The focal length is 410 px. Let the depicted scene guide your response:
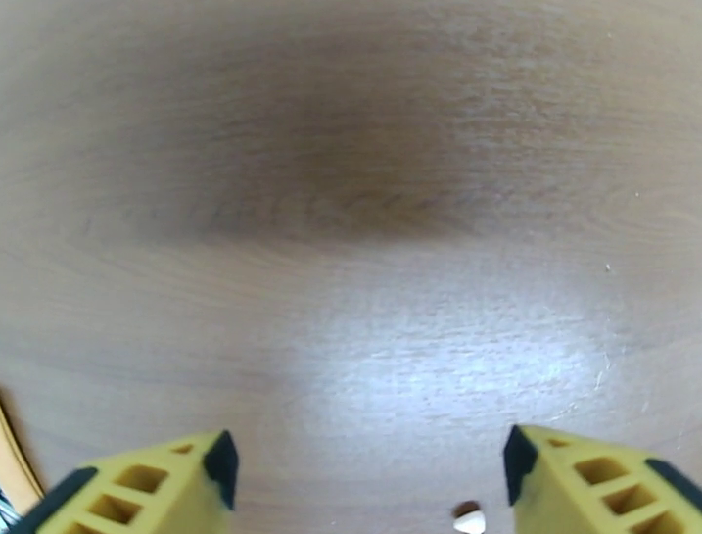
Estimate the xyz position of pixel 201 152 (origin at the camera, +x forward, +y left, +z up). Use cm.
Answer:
(15.3, 6.0, 4.5)

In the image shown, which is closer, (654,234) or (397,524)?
(654,234)

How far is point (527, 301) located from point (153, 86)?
18.1 centimetres

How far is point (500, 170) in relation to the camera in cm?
14.7

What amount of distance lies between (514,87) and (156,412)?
0.732 feet

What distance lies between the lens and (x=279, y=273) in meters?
0.163

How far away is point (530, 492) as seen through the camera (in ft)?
0.247

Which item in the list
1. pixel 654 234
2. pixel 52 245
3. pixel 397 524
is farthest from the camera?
pixel 397 524

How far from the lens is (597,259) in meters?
0.152

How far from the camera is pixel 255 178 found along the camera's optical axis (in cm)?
15.4

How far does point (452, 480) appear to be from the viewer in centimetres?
18.2

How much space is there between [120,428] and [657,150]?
308mm

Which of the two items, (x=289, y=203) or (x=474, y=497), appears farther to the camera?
(x=474, y=497)

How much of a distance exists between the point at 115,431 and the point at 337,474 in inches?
5.11

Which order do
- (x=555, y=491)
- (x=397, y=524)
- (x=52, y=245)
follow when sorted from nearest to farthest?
(x=555, y=491) < (x=52, y=245) < (x=397, y=524)

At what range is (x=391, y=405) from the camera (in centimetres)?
17.3

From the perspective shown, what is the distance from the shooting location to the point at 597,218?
0.485 feet

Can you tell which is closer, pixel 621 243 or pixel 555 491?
pixel 555 491

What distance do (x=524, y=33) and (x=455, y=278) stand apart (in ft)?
0.339

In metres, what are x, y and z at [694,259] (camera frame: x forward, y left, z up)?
(0.147, -0.170, 0.002)

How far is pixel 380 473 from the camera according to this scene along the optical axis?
0.183 metres

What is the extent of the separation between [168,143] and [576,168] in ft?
0.547

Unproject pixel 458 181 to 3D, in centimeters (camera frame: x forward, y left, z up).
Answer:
(14.9, -4.0, 3.2)
